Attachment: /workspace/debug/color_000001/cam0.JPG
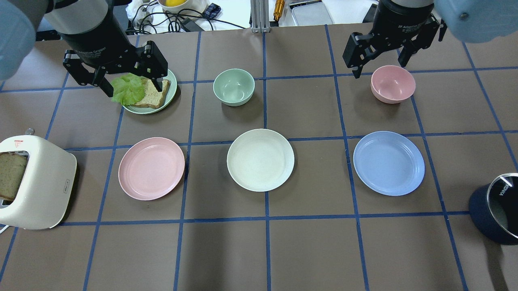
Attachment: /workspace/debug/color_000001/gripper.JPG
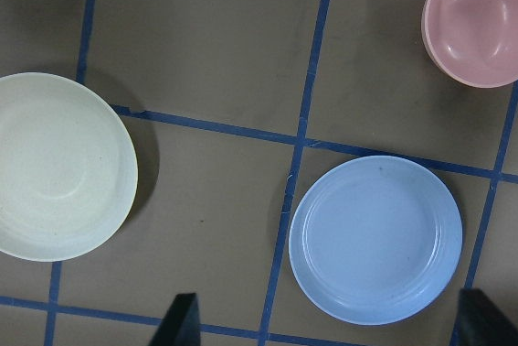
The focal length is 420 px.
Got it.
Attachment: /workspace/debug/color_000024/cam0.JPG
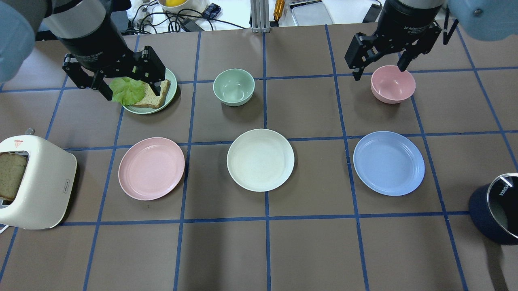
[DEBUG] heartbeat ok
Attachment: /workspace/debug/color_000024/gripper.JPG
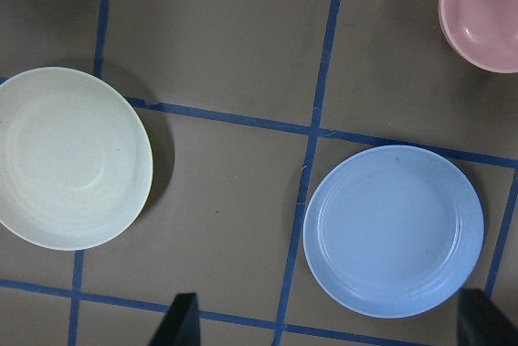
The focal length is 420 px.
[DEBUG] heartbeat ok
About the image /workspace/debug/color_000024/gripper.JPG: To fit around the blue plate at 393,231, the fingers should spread 20.2 cm.
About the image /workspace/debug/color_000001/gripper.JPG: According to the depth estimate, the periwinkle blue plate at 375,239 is 50.7 cm from the camera.
